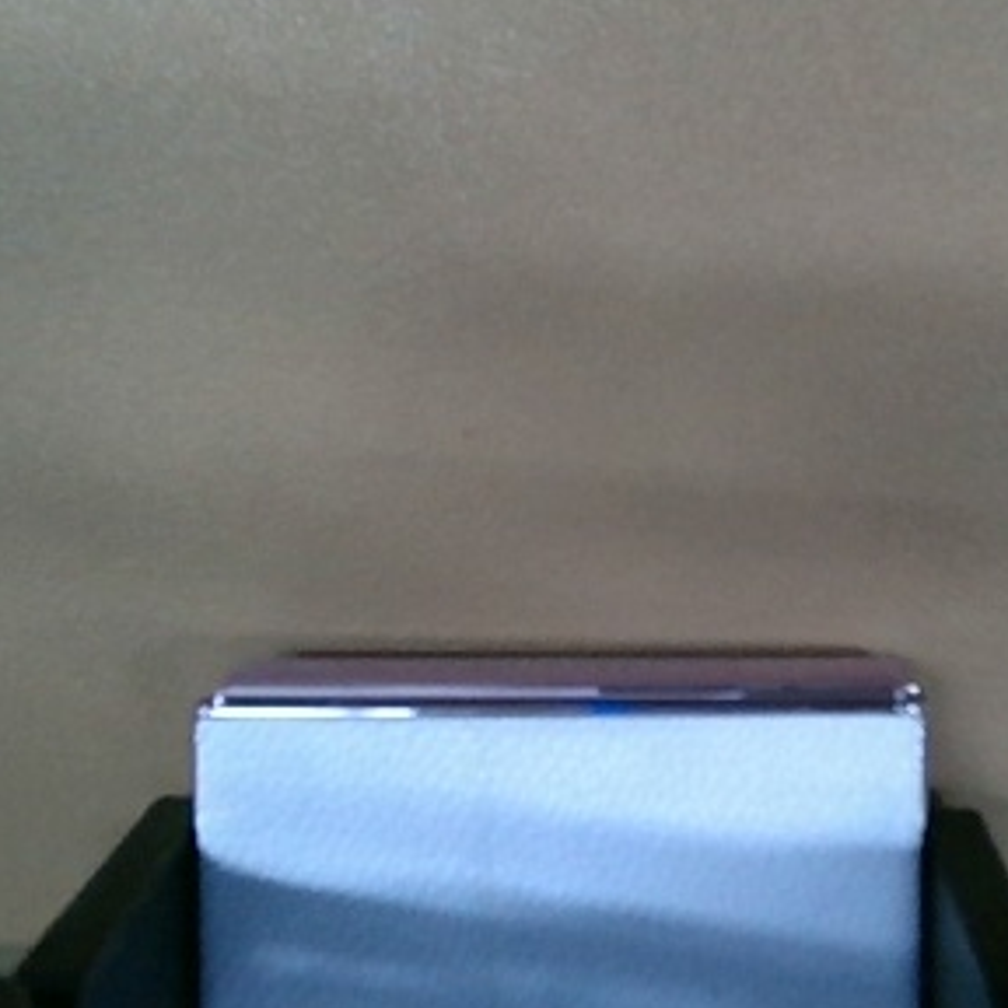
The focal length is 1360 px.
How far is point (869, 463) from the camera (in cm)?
14.3
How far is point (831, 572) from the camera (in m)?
0.145
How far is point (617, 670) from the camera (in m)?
0.143
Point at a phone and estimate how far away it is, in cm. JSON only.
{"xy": [565, 918], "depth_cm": 13.4}
